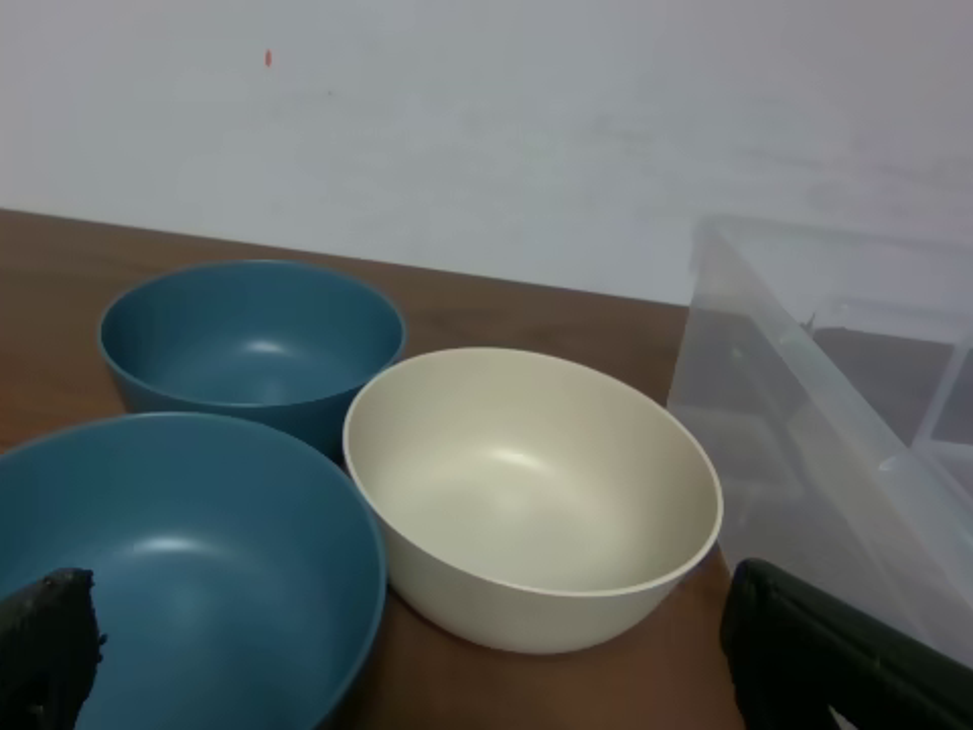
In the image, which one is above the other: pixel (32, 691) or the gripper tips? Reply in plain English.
In the image, the gripper tips are above pixel (32, 691).
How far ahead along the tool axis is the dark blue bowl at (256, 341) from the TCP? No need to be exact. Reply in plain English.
In the pointing direction, the distance still to close between the jaws and the dark blue bowl at (256, 341) is 34 cm.
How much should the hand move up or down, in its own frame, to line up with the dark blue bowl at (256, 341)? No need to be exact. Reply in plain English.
The gripper's vertical error to the dark blue bowl at (256, 341), expressed in its own frame, is 11 cm down.
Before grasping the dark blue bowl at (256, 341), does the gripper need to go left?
Yes.
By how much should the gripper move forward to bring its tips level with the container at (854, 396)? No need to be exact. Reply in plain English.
The gripper's remaining advance to be level with the container at (854, 396) is 13 cm.
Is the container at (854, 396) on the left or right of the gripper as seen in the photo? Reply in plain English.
With the gripper as reference, the container at (854, 396) sits to the right.
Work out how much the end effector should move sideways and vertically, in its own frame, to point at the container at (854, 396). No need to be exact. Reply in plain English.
Aligning the claw with the container at (854, 396) in gripper coordinates takes 16 cm right and 4 cm down.
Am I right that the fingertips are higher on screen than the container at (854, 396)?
No.
